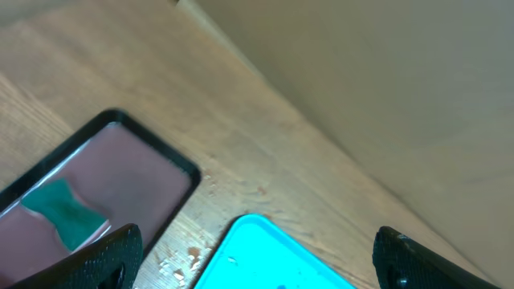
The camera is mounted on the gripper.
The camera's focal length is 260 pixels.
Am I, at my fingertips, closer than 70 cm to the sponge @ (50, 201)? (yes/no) yes
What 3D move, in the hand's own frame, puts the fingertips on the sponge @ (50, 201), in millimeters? left by 269 mm; down by 141 mm; forward by 198 mm
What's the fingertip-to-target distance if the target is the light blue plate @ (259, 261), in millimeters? about 396 mm
